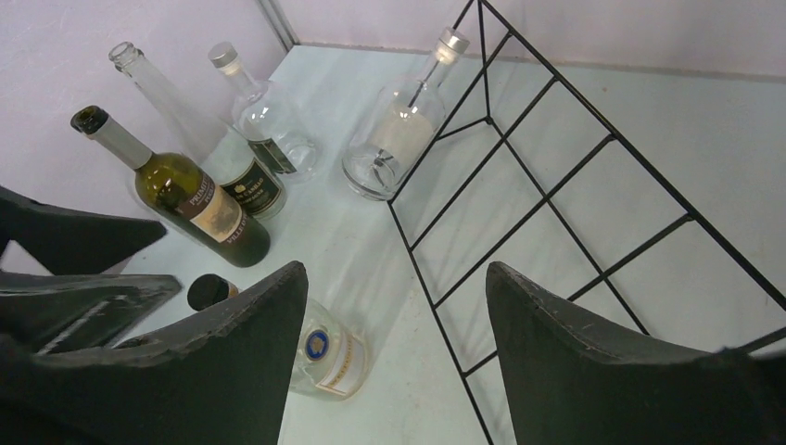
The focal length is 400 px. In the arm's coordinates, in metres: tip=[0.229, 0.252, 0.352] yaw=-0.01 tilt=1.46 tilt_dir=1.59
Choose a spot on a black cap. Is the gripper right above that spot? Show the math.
Black cap: at (209, 291)
Where the gripper would land: (490, 405)
Offset right in the image ≈ -0.166 m
Offset up in the image ≈ 0.048 m
Image right, in the arm's axes = (cos(yaw), sin(yaw)) = (cos(-0.01), sin(-0.01)) = (1.000, -0.010)
Image up, in the arm's axes = (-sin(yaw), cos(yaw)) = (0.010, 1.000)
Move = offset right · image right + offset up · image up = -0.166 · (1.000, -0.010) + 0.048 · (0.010, 1.000) = (-0.166, 0.050) m
New position = tip + move = (0.229, 0.252) + (-0.166, 0.050) = (0.063, 0.302) m
Length of the move = √((-0.166)² + 0.050²) = 0.173 m
Lined up (within 0.02 m)? 0.173 ≥ 0.02, so no
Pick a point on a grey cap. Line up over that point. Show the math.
Grey cap: at (451, 37)
Where the gripper would land: (490, 405)
Offset right in the image ≈ 0.025 m (measured parallel to the ground, though from here the point appears left of the landing spot)
Offset up in the image ≈ 0.343 m
Image right, in the arm's axes = (cos(yaw), sin(yaw)) = (cos(-0.01), sin(-0.01)) = (1.000, -0.010)
Image up, in the arm's axes = (-sin(yaw), cos(yaw)) = (0.010, 1.000)
Move = offset right · image right + offset up · image up = 0.025 · (1.000, -0.010) + 0.343 · (0.010, 1.000) = (0.028, 0.343) m
New position = tip + move = (0.229, 0.252) + (0.028, 0.343) = (0.257, 0.595) m
Length of the move = √(0.028² + 0.343²) = 0.344 m
Lined up to begin with (within 0.02 m)? 0.344 ≥ 0.02, so no
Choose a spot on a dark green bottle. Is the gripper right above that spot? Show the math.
Dark green bottle: at (178, 190)
Where the gripper would land: (490, 405)
Offset right in the image ≈ -0.306 m
Offset up in the image ≈ 0.215 m
Image right, in the arm's axes = (cos(yaw), sin(yaw)) = (cos(-0.01), sin(-0.01)) = (1.000, -0.010)
Image up, in the arm's axes = (-sin(yaw), cos(yaw)) = (0.010, 1.000)
Move = offset right · image right + offset up · image up = -0.306 · (1.000, -0.010) + 0.215 · (0.010, 1.000) = (-0.304, 0.218) m
New position = tip + move = (0.229, 0.252) + (-0.304, 0.218) = (-0.075, 0.470) m
Length of the move = √((-0.304)² + 0.218²) = 0.374 m
Lined up (within 0.02 m)? 0.374 ≥ 0.02, so no
